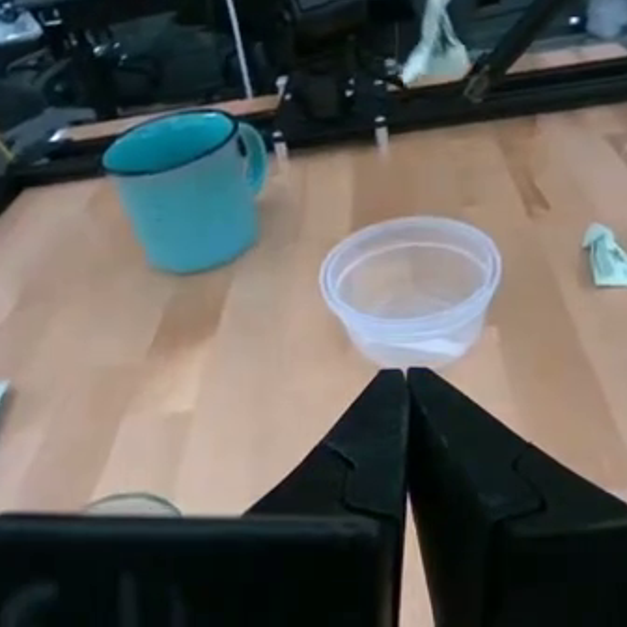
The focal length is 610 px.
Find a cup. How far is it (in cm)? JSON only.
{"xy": [198, 206], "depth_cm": 45.3}
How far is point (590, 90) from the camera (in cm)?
60.8
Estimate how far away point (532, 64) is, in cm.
67.7
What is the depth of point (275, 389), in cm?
37.4
